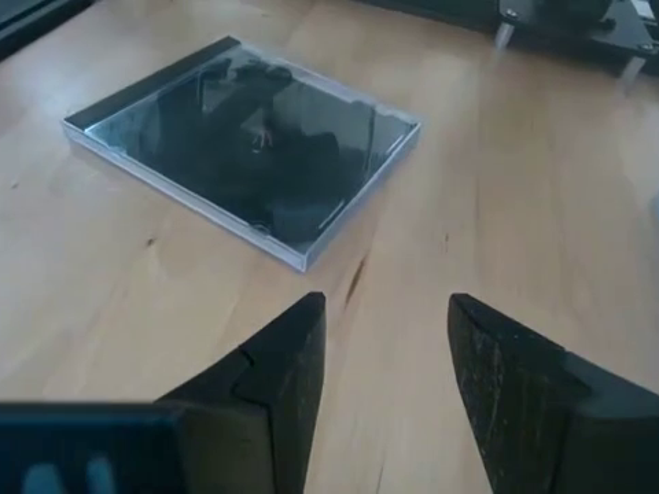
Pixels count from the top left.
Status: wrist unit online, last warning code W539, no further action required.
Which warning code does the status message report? W539
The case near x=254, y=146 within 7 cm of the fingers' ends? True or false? False
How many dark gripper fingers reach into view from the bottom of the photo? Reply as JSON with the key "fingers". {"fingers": 2}
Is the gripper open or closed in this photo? It is open.
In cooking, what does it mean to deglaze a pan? It means adding liquid to a hot pan to loosen the browned bits stuck to the bottom.
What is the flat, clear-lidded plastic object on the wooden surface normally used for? It is normally used to store and protect a disc, such as a CD.
